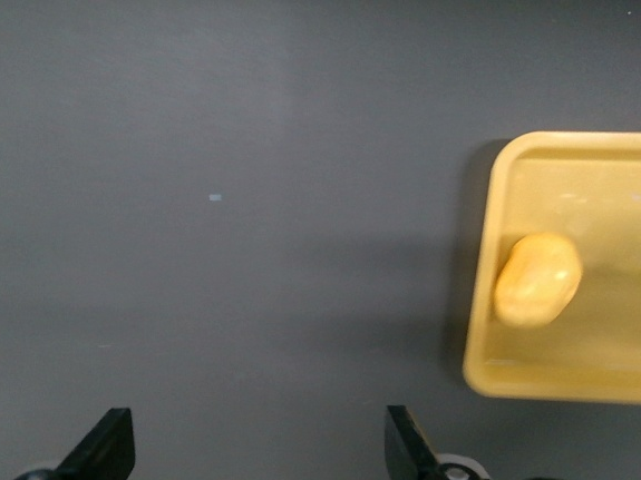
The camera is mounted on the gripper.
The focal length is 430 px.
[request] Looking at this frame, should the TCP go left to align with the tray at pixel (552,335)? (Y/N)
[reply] N
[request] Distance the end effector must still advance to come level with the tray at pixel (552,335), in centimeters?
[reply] 29 cm
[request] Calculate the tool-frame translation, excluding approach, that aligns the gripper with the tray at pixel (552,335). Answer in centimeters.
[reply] right by 29 cm, then down by 3 cm
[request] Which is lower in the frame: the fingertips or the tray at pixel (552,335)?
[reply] the fingertips
